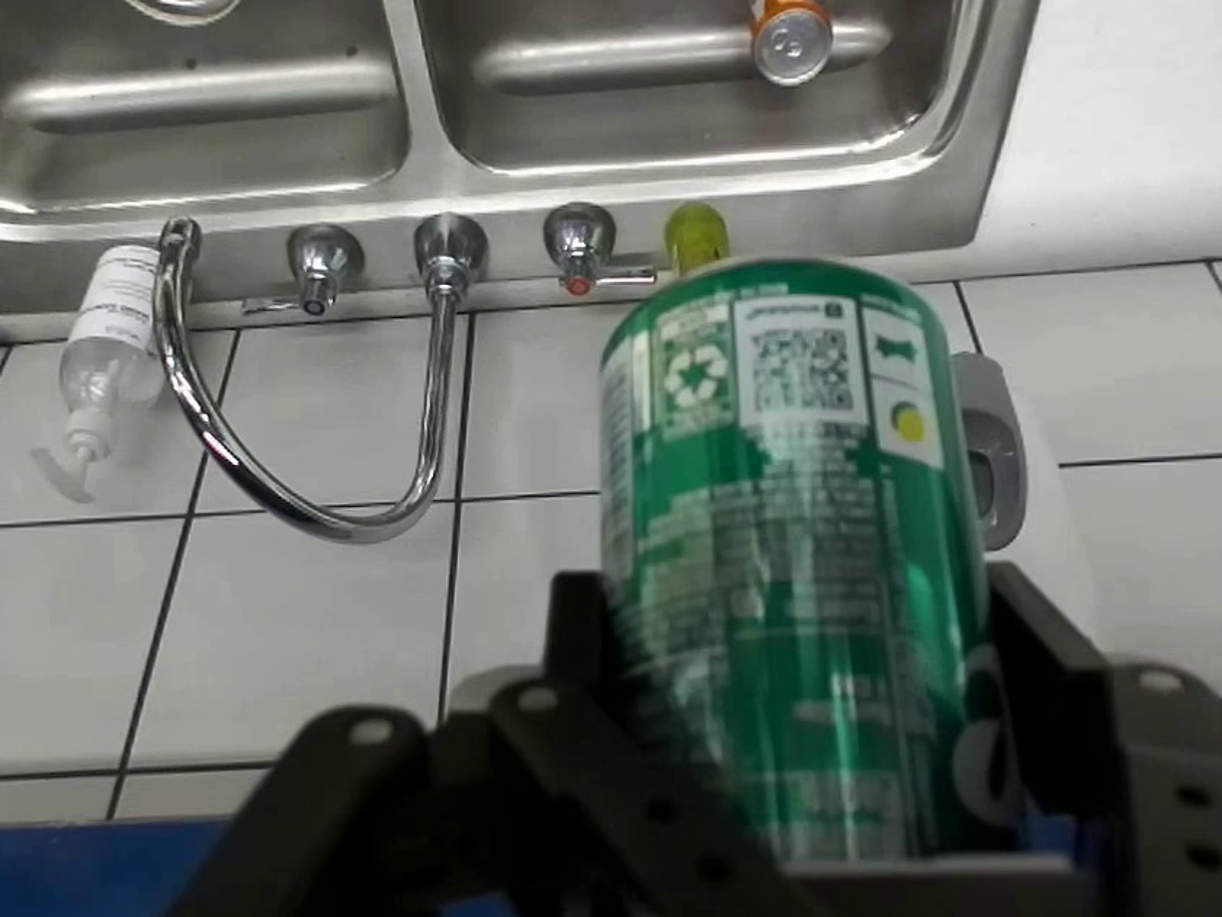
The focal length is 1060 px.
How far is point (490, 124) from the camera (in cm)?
82.6
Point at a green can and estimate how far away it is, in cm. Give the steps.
Pixel: (789, 557)
Endpoints: (607, 594), (978, 537)
Size in pixels = sqrt((978 - 607)**2 + (594 - 537)**2) = 375 px
Actual size ~ 5.2 cm
Depth = focal length * actual size / size in pixels = 1060 * 5.2 / 375 = 14.7 cm
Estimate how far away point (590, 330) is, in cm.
88.3
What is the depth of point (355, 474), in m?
0.805
